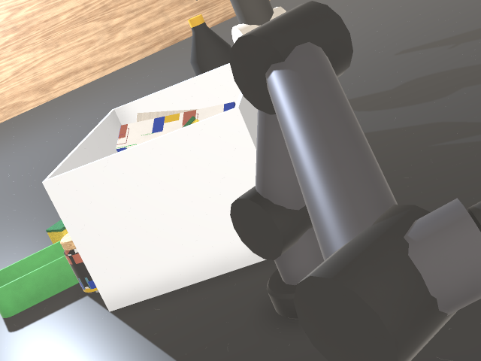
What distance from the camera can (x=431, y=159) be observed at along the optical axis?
115.4 cm

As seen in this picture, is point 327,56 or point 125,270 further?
point 125,270

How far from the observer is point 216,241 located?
1.053 metres

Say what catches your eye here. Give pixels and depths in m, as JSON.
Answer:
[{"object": "bin", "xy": [35, 280], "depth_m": 1.256}]

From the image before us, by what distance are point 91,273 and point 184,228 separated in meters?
0.160

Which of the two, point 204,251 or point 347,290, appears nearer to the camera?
point 347,290

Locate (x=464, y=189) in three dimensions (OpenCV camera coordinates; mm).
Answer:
(304, 13, 1008)

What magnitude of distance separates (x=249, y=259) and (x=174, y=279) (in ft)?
0.378

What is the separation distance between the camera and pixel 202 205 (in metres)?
1.036

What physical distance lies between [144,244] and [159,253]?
2.5 centimetres

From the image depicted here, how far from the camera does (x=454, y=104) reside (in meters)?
1.352

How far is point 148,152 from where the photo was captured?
3.331 feet

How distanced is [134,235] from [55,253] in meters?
0.355

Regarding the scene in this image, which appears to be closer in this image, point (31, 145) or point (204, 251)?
point (204, 251)

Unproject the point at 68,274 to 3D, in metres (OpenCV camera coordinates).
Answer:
(-0.293, 0.161, 1.270)

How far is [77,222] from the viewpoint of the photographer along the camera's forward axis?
106.1cm

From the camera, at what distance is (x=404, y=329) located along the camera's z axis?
439 millimetres

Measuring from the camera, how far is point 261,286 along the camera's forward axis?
3.225 feet
